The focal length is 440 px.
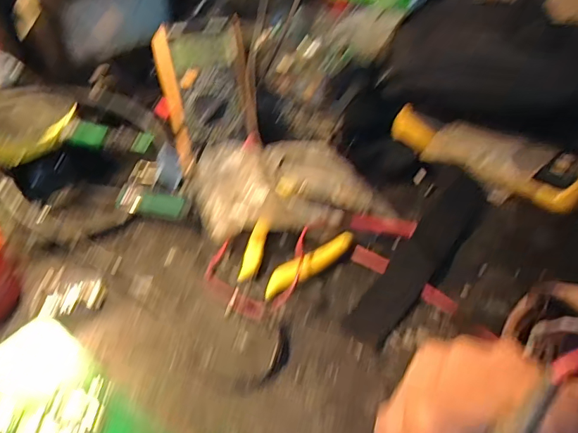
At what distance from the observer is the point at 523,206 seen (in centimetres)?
45.0

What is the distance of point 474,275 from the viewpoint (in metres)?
0.390

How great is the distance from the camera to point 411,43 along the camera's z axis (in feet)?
1.533

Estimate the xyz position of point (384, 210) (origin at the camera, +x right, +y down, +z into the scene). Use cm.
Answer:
(8.4, -0.6, 41.3)

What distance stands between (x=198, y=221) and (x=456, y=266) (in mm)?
230

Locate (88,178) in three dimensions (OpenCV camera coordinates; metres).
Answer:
(-0.226, -0.043, 0.475)

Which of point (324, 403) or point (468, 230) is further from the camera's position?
point (468, 230)

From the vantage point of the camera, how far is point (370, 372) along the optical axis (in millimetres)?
317

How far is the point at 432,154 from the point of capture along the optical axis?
46.8 cm

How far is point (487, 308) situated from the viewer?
1.187 ft

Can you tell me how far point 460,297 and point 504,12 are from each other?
1.069 ft

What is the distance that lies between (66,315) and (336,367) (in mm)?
208

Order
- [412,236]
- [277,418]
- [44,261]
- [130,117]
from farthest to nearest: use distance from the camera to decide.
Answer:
[130,117] → [412,236] → [44,261] → [277,418]

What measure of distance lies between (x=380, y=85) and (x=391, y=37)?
5.9 centimetres

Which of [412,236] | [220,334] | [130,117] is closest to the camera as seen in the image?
[220,334]

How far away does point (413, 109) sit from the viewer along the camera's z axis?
1.559 feet

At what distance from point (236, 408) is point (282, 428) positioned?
0.032m

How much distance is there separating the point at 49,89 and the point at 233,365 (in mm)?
355

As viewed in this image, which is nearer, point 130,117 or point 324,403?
point 324,403

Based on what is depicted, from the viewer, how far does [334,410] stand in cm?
29.2

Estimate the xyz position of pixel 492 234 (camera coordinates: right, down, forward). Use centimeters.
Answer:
(18.2, 1.6, 42.9)

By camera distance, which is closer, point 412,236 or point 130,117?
point 412,236

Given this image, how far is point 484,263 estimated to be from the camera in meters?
0.405
